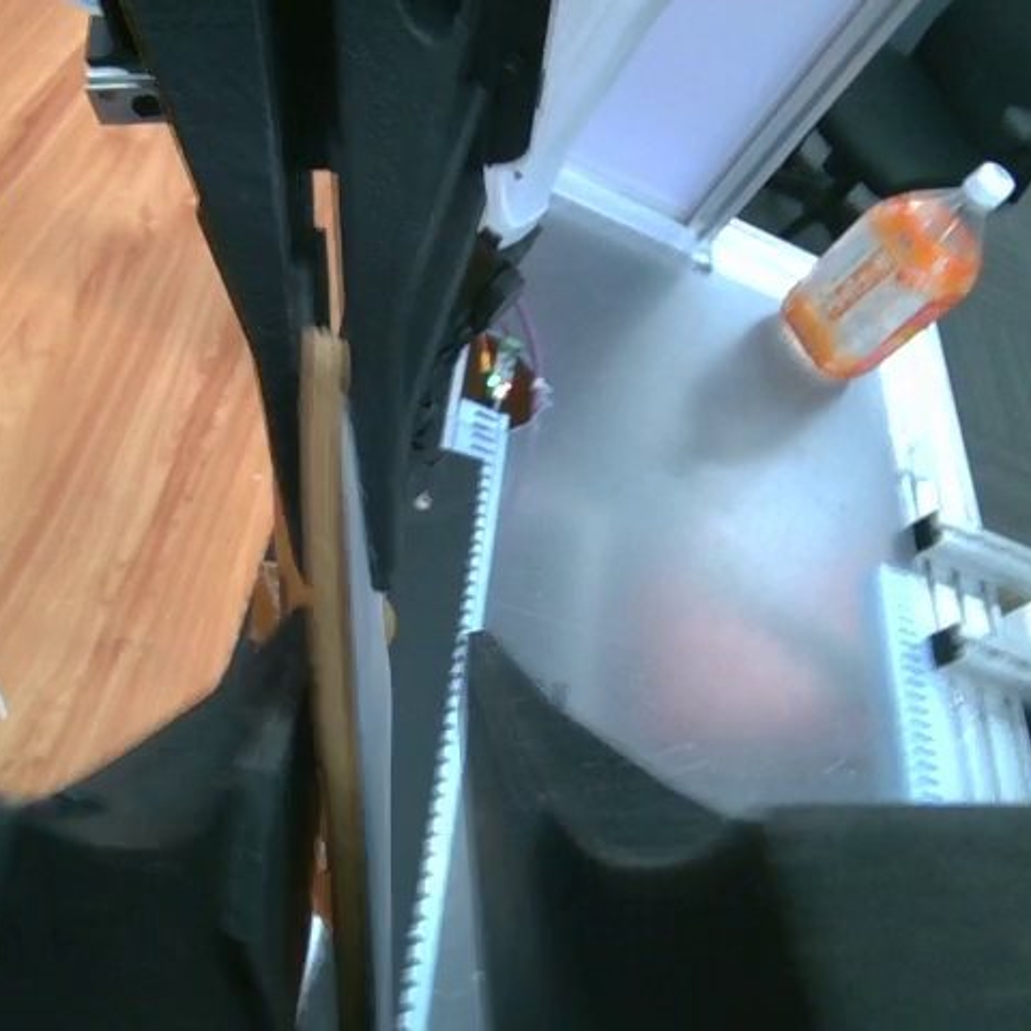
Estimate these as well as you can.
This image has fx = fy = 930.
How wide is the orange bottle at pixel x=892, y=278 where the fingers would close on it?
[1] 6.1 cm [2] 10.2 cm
[2]
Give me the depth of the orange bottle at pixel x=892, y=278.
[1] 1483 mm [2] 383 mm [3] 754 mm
[3]
